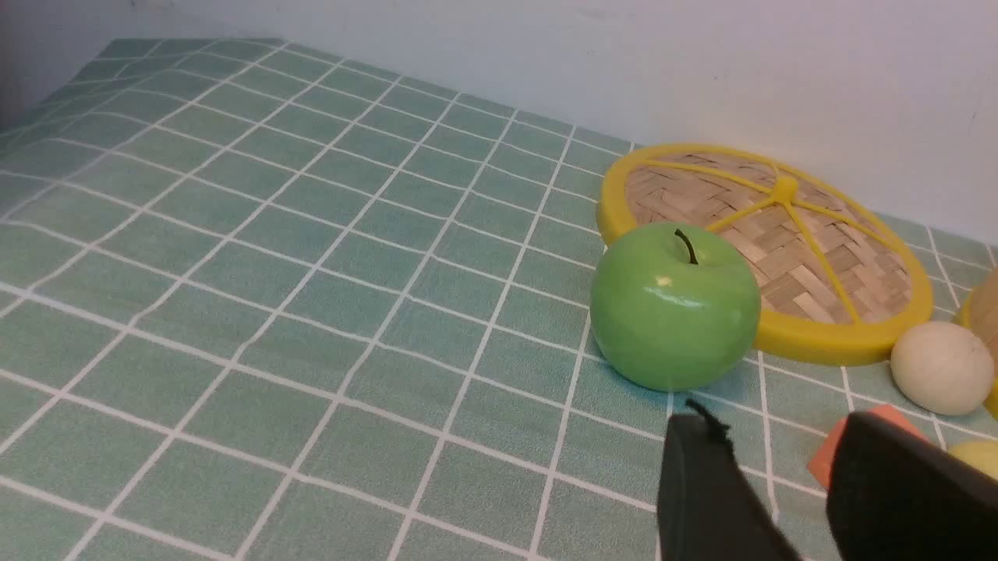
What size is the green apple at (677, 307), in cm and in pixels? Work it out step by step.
Physical size ≈ 7.6 cm
Endpoints: (591, 297), (758, 318)
Size in the image = sqrt((758 - 591)^2 + (318 - 297)^2) = 168 px
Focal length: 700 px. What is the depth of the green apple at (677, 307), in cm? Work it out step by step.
Distance from the camera = focal length * physical size / size in the image = 700 * 7.6 / 168 = 31.7 cm
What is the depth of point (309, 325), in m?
0.329
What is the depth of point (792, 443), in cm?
34.2
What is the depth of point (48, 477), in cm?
24.4
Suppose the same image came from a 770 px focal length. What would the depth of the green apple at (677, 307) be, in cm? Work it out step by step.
Distance from the camera = focal length * physical size / size in the image = 770 * 7.6 / 168 = 34.8 cm
